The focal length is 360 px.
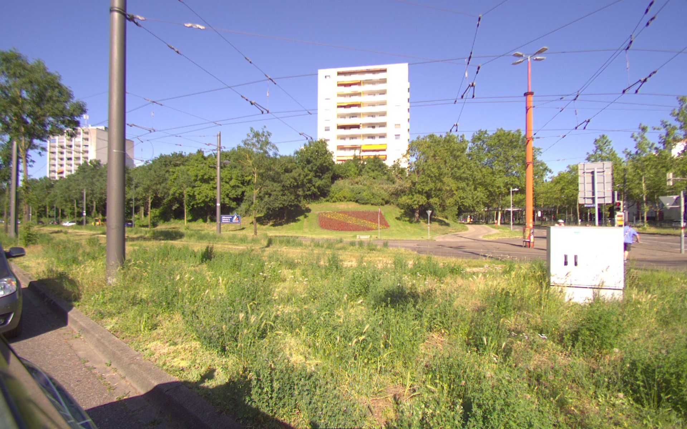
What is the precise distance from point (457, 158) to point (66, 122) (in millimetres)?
68930

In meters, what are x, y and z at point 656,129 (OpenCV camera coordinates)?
(33.39, -8.59, 37.41)

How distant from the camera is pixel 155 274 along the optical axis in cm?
726

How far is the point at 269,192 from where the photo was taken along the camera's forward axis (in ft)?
142

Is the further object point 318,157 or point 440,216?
point 440,216

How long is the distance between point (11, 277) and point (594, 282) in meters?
8.98

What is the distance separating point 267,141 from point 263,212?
21081 mm

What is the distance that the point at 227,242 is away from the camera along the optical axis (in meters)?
21.4

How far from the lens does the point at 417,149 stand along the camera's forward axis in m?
46.1

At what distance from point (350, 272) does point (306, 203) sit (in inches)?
1755

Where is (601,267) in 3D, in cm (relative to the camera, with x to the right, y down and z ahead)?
(471, 95, 638)

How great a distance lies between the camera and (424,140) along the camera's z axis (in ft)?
160

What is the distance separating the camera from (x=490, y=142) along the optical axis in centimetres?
7056

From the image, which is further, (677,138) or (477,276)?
(677,138)

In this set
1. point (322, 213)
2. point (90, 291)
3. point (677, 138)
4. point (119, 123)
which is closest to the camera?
point (90, 291)

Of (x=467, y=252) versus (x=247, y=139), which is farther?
(x=247, y=139)

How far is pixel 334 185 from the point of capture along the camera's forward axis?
5563 centimetres

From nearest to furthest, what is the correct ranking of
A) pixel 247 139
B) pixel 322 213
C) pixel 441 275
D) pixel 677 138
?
pixel 441 275
pixel 247 139
pixel 677 138
pixel 322 213

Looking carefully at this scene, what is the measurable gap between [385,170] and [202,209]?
33978mm

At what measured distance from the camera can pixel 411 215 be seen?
5123 cm

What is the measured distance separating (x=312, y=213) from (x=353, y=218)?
6.51 metres

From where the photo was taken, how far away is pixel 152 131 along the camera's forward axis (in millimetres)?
15969

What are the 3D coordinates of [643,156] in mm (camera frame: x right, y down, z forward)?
(38057, -6933, 44568)
